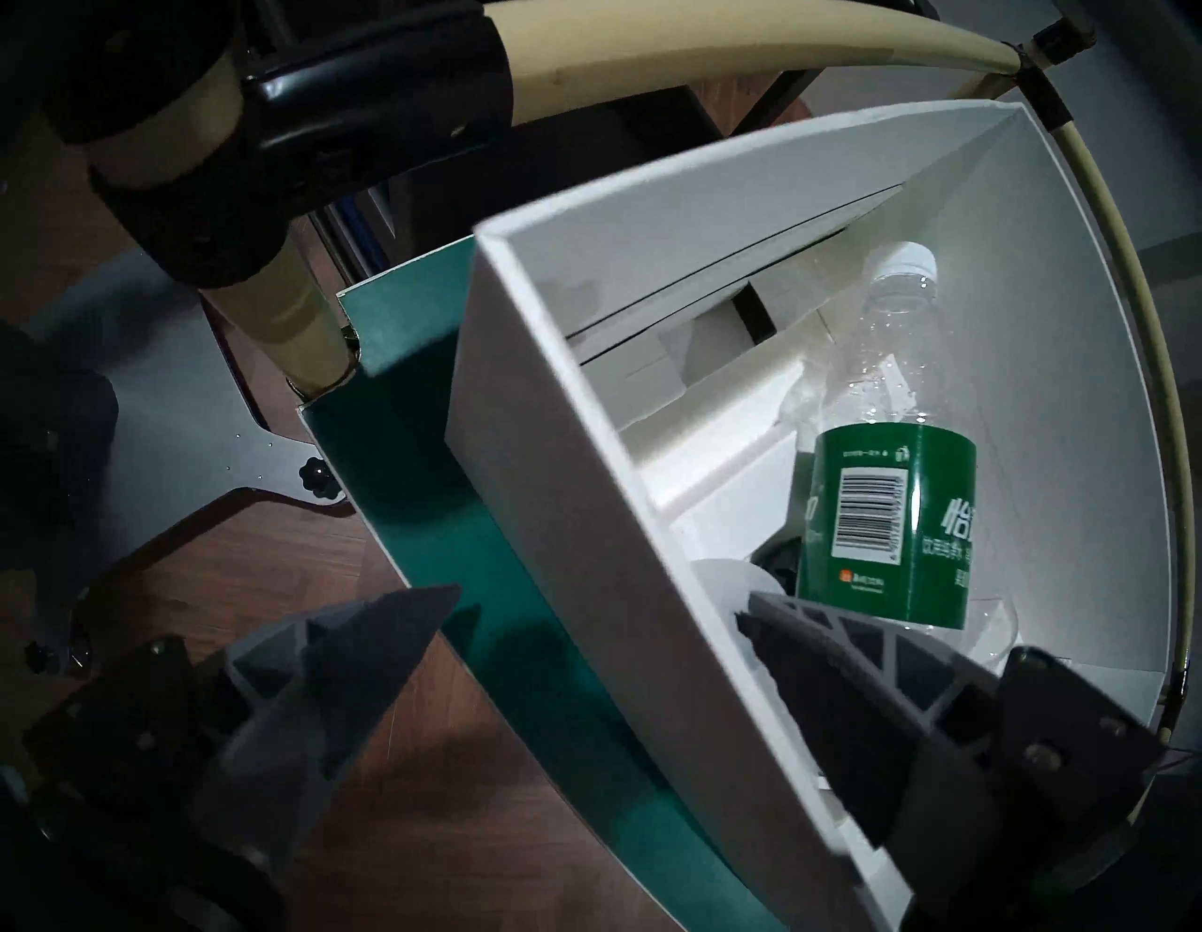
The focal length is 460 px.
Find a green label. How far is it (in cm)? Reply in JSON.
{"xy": [890, 509], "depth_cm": 14.2}
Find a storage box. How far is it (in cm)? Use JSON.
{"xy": [949, 176], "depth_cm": 15.7}
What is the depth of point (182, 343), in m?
0.700
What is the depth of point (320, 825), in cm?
76.4
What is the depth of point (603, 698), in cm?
19.0
